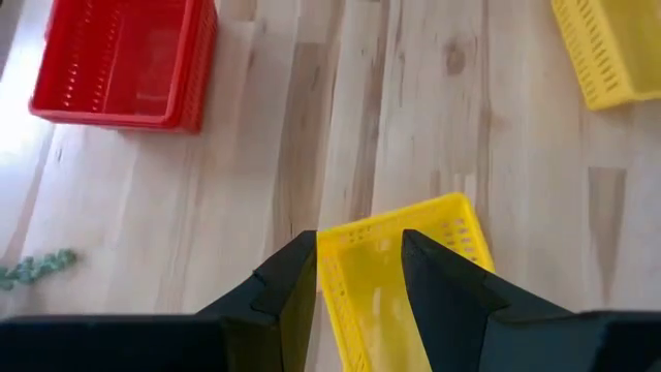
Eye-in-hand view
Prompt: Along the viewing direction, how far away is the red basket at (122, 79)?
Response: Maybe 31.3 centimetres.

Prompt: What lateral offset do the fingertips have to make up to be aligned with the red basket at (122, 79)?
Response: From here, 21.0 centimetres left.

